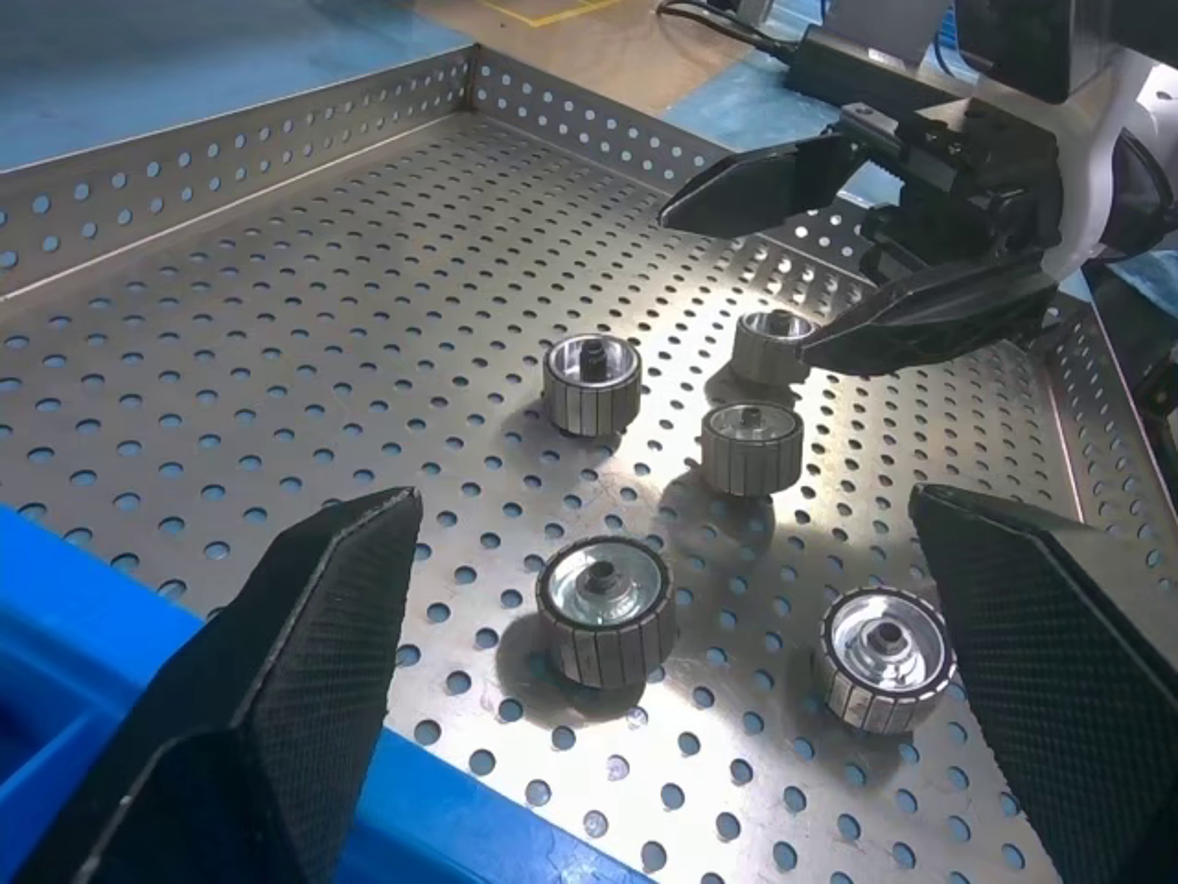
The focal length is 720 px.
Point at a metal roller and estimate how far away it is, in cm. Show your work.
Location: (886, 663)
Endpoints: (884, 588), (884, 733)
Apparent size = 733 - 588 = 145 px
Real size ~ 4.1 cm
Depth = focal length * real size / apparent size = 720 * 4.1 / 145 = 20.4 cm
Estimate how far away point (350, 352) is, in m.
0.272
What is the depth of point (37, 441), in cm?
21.0
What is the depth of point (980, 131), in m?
0.218
